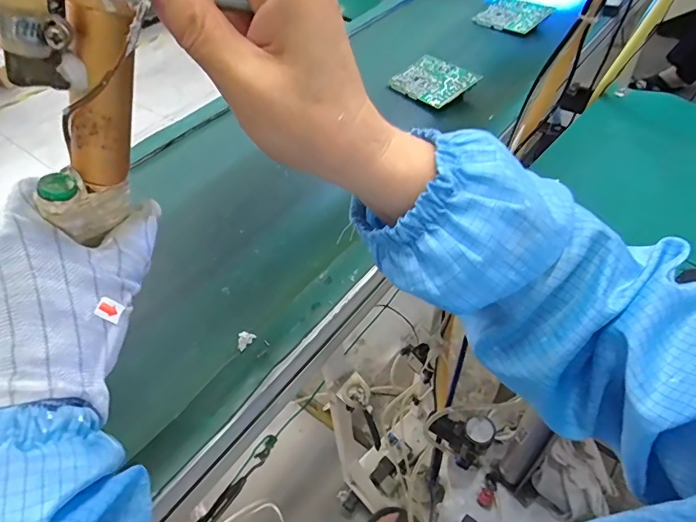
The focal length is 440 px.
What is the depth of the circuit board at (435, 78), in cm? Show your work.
Edges: (388, 84), (481, 76)
Real size: about 16.1 cm
Size in pixels = sqrt((481 - 388)^2 + (84 - 76)^2) = 93 px
Distance from the camera = focal length * real size / size in pixels = 440 * 16.1 / 93 = 76.2 cm
